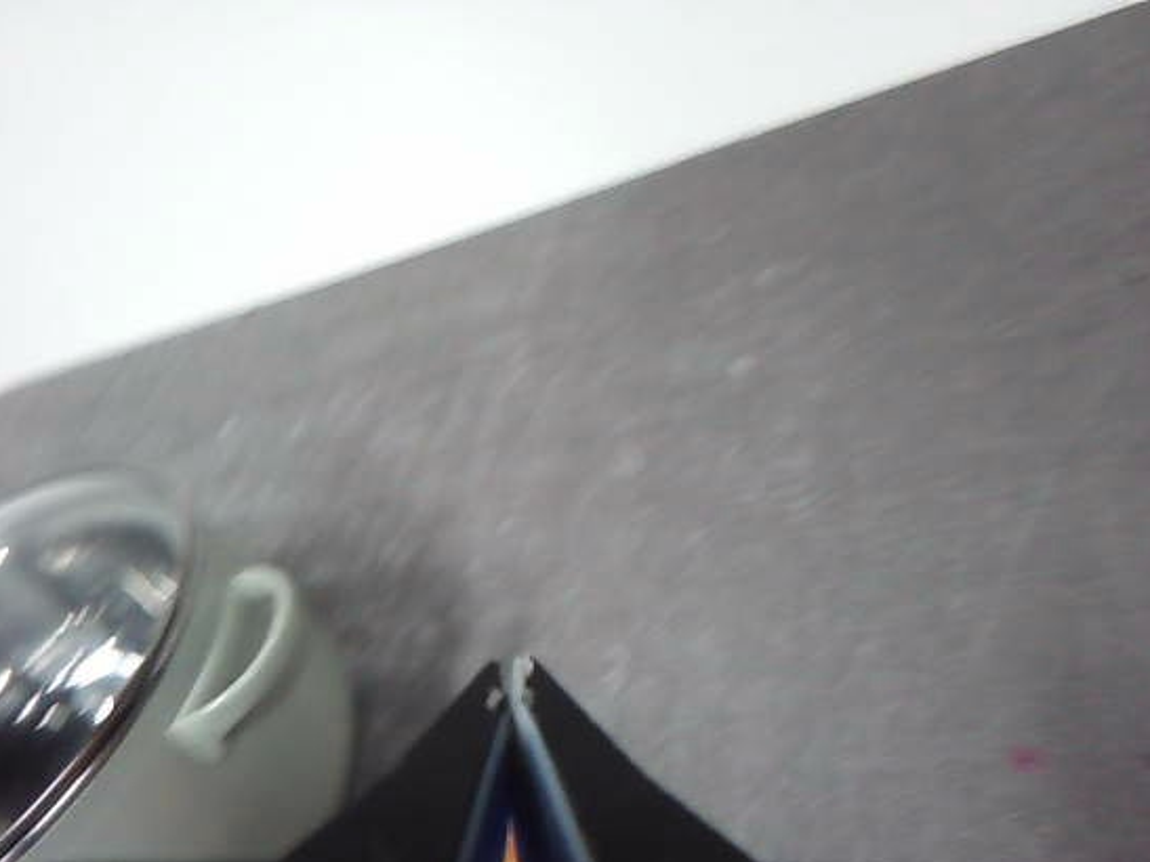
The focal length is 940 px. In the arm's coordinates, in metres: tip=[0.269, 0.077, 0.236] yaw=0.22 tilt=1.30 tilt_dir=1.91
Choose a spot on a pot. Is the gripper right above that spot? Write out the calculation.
Pot: at (72, 684)
Spot straight below the gripper: below the image
Error right in the image ≈ -0.290 m
Error up in the image ≈ 0.215 m
Image right, in the arm's axes = (cos(yaw), sin(yaw)) = (cos(0.22), sin(0.22)) = (0.976, 0.218)
Image up, in the arm's axes = (-sin(yaw), cos(yaw)) = (-0.218, 0.976)
Move = error right × image right + error up × image up = -0.290 × (0.976, 0.218) + 0.215 × (-0.218, 0.976) = (-0.330, 0.147) m
Goal = tip + move = (0.269, 0.077) + (-0.330, 0.147) = (-0.061, 0.224) m
Length of the move = √((-0.330)² + 0.147²) = 0.361 m
Lined up (within 0.02 m)? 0.361 ≥ 0.02, so no
